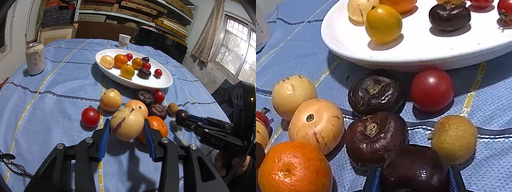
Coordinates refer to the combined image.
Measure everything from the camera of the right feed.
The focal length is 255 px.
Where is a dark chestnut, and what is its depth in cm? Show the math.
Pixel: (415, 181)
Edges: (380, 175), (448, 175)
Span in pixels = 448 − 380 = 68 px
Physical span ≈ 3.1 cm
Depth = focal length × physical span ÷ span in pixels = 255 × 3.1 ÷ 68 = 11.6 cm
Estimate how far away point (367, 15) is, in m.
0.234
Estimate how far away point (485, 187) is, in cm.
13.4
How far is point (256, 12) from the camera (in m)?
0.342
